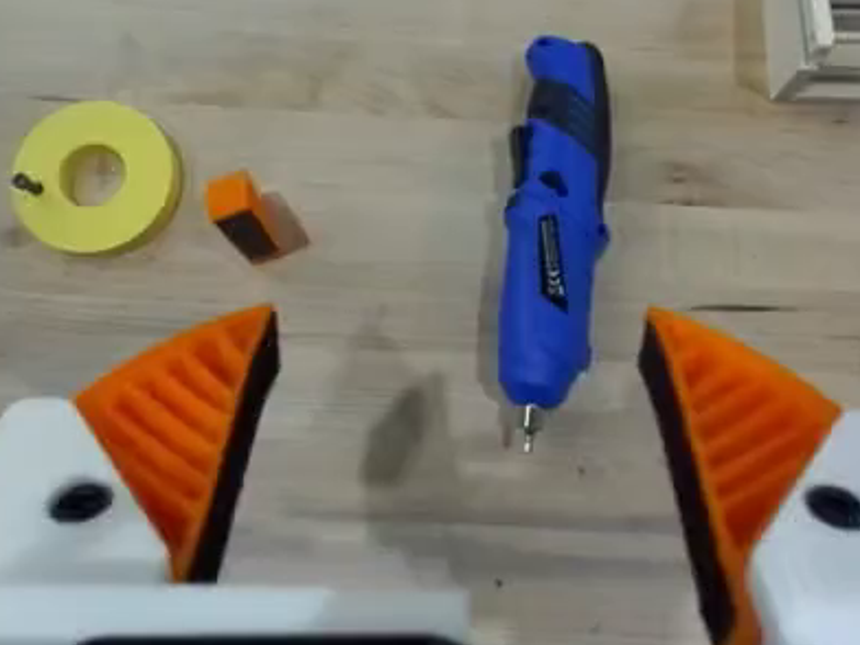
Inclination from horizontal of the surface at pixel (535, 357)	13 deg
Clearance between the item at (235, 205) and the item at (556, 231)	11.5 cm
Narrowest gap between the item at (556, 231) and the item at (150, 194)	17.8 cm
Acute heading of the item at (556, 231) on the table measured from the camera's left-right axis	84 deg
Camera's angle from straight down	9 deg
